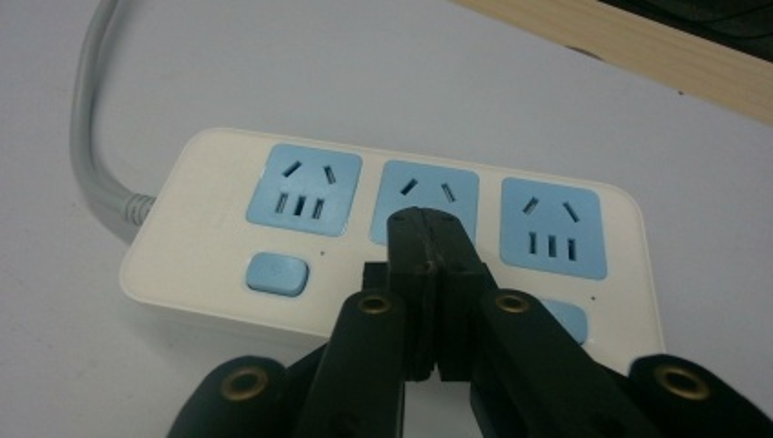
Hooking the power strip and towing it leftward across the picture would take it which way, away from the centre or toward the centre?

away from the centre

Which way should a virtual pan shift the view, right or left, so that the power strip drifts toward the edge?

right

